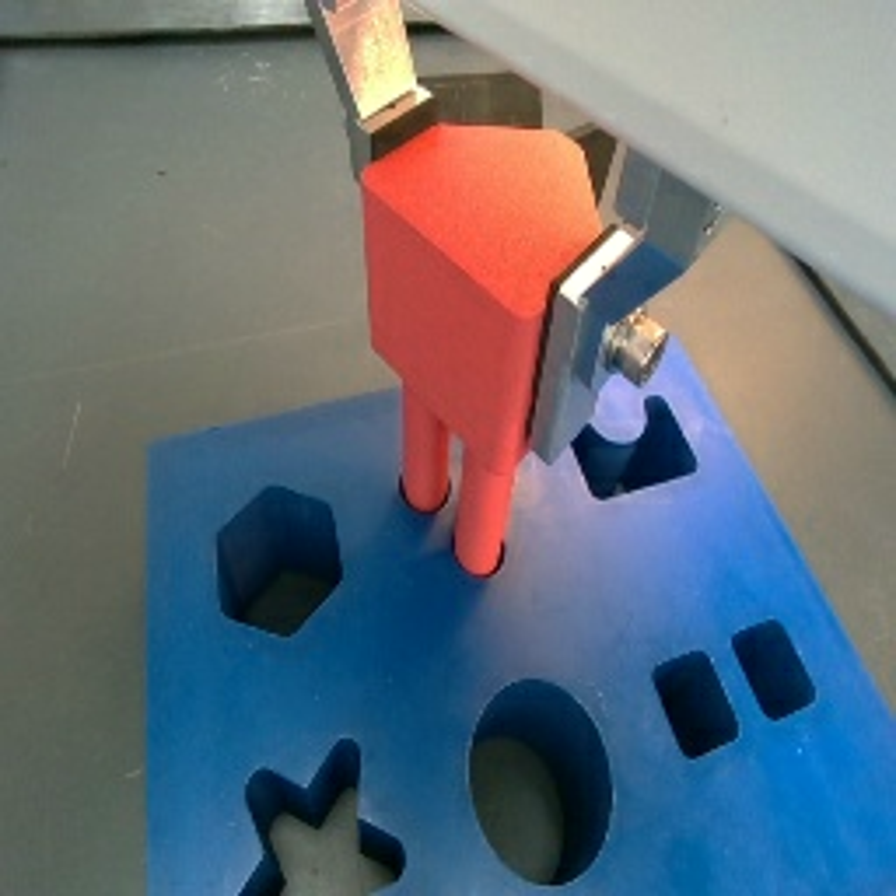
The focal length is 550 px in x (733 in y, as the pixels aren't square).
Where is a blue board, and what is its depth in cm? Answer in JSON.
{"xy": [701, 715], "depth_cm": 18.9}
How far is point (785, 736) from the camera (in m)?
0.17
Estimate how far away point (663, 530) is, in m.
0.20
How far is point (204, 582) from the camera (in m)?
0.18
